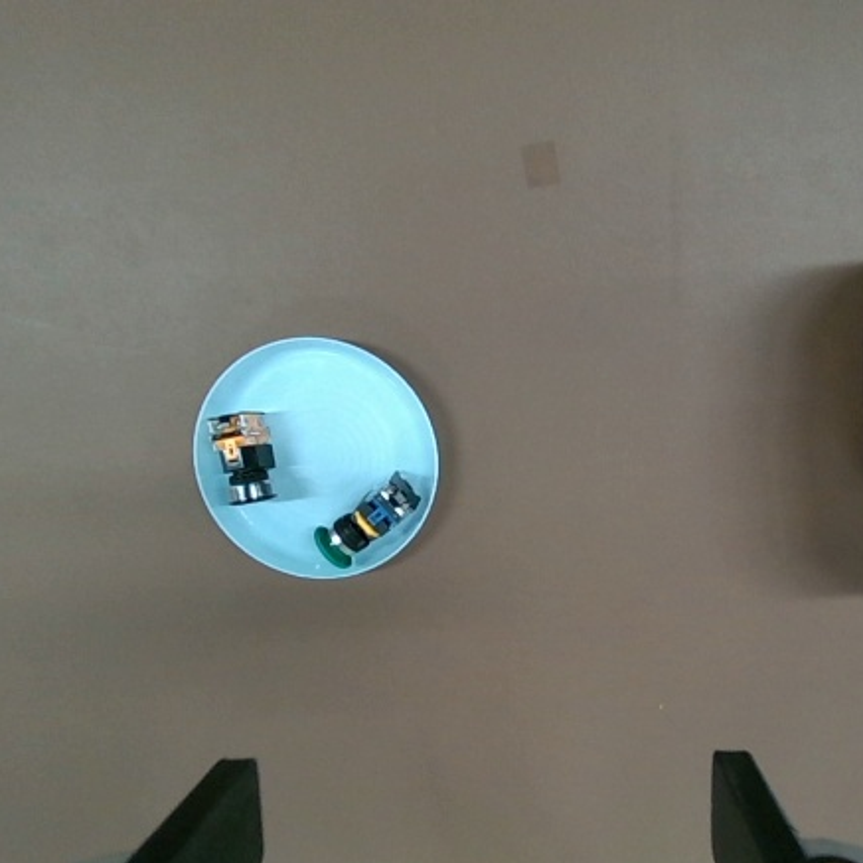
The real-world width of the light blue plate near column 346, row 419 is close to 0.185 meters.
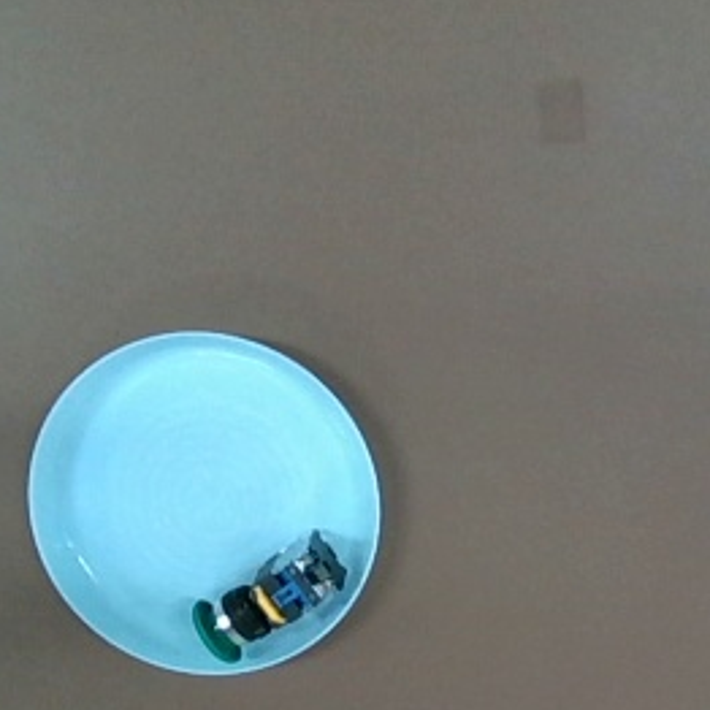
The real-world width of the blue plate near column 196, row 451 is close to 0.184 meters.
